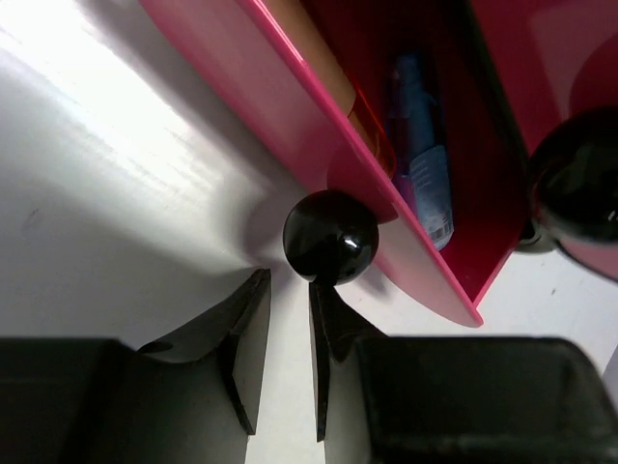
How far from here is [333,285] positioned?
12.3 centimetres

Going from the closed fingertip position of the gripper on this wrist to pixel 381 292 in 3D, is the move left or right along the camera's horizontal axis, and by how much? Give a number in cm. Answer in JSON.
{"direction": "right", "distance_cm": 4.8}

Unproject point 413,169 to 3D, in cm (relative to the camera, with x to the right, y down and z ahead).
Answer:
(4.4, -2.6, 14.8)

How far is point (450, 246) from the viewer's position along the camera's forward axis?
0.610 feet

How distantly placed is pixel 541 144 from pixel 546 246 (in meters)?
0.092

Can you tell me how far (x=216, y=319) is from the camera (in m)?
0.093

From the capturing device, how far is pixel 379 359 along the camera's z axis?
0.119 ft

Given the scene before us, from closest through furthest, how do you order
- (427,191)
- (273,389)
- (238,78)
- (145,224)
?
(238,78)
(145,224)
(427,191)
(273,389)

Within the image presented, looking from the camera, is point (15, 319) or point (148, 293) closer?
point (15, 319)

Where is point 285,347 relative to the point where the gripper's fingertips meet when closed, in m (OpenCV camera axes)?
(-0.002, 0.034, 0.022)

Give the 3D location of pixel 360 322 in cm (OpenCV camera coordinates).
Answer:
(1.4, 2.1, 9.3)

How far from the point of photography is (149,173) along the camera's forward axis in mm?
118

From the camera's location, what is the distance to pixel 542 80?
3.32 inches

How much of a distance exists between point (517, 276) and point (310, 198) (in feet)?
0.827

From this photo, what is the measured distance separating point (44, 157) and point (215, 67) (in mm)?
52

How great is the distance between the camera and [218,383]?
0.235ft

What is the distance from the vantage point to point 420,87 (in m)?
0.145

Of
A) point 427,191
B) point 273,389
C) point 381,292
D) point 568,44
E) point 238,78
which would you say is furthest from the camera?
point 381,292

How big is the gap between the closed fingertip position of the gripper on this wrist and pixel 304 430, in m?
0.096

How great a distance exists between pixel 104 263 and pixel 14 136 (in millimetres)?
42

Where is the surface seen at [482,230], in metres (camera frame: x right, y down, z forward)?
(0.087, -0.002, 0.181)

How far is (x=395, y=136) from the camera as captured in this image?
0.152m

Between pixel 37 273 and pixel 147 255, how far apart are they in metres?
0.030

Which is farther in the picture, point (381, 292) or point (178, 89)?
point (381, 292)

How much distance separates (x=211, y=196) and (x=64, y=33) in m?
0.060

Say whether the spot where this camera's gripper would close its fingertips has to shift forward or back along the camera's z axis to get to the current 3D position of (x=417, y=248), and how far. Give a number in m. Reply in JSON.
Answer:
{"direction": "back", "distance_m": 0.022}

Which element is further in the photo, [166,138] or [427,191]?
[427,191]
